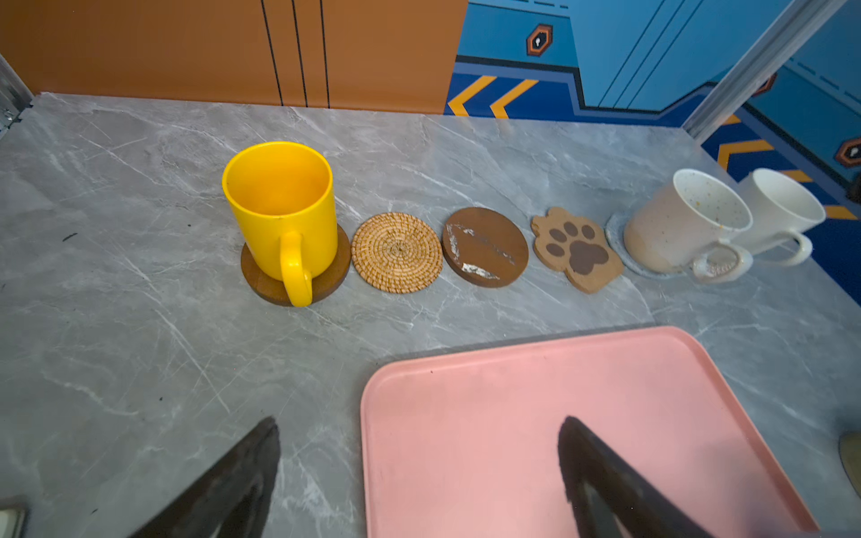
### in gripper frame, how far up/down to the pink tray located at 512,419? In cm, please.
down 15.4 centimetres

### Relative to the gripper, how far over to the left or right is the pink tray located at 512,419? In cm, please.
right 8.7 centimetres

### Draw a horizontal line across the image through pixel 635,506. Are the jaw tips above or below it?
above

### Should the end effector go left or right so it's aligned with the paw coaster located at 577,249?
right

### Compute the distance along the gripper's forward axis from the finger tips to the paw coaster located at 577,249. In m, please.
0.301 metres

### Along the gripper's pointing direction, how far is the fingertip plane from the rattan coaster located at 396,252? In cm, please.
25.6 centimetres

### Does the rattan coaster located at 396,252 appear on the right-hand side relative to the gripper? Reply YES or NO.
NO

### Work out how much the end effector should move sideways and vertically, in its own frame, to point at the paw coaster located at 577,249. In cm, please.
right 21.4 centimetres, down 7.5 centimetres

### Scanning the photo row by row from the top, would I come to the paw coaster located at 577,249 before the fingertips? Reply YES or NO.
YES

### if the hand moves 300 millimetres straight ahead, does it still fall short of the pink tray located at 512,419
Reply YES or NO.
NO

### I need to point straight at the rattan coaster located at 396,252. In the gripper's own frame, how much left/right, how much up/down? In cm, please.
left 2.3 centimetres, down 5.8 centimetres

